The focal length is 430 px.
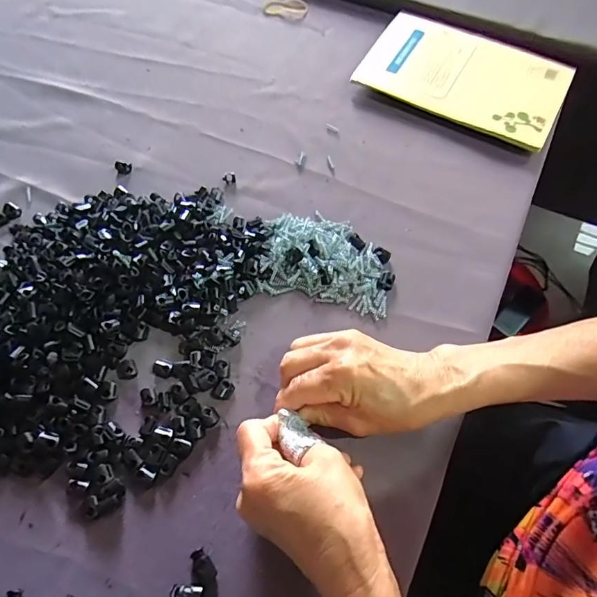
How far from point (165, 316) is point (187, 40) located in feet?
1.238

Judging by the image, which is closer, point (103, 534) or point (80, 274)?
point (103, 534)

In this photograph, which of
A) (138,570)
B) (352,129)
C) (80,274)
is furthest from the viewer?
(352,129)

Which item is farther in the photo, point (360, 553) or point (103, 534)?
point (103, 534)

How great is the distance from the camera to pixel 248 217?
1.332 feet

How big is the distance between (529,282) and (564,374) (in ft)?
2.449

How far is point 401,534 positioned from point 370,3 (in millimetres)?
594

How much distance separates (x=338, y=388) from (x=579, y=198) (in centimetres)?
67.0

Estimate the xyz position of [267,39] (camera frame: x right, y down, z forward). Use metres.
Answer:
(-0.038, -0.315, 0.536)

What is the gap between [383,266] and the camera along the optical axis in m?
0.381

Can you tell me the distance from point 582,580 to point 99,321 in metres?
0.378

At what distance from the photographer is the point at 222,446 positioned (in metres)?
0.314

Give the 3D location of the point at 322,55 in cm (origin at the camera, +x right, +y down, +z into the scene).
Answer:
(2.8, -28.7, 52.2)

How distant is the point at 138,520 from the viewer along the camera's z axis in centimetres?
29.1

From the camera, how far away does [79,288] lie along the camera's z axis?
33.5cm

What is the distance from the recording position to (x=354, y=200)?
1.380ft

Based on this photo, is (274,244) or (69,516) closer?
(69,516)

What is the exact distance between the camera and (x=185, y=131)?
1.517 feet

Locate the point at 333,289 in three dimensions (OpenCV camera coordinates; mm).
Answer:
(29, -7, 370)

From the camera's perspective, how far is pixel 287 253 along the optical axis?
14.89 inches

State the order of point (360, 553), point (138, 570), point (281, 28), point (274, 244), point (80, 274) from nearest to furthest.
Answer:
point (360, 553)
point (138, 570)
point (80, 274)
point (274, 244)
point (281, 28)

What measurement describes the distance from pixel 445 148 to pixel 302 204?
0.164 metres

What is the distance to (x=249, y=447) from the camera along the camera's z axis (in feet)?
0.863
